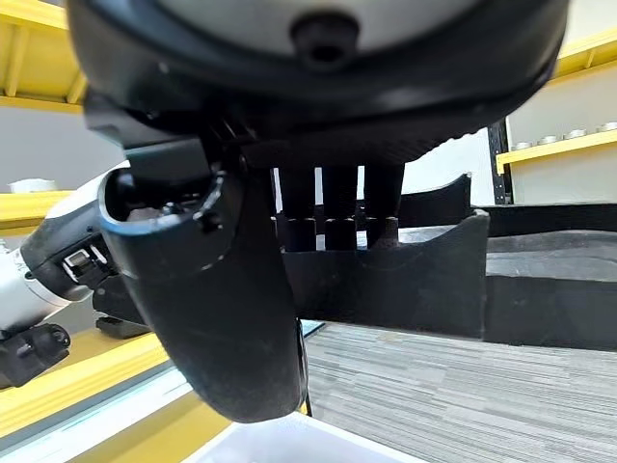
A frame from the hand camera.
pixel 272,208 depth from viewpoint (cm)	10.0
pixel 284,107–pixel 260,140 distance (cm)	1.3
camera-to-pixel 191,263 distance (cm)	7.9
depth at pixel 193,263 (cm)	7.9
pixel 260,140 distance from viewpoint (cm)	7.3
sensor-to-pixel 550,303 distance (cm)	8.2
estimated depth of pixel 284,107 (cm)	6.3
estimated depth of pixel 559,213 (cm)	16.8
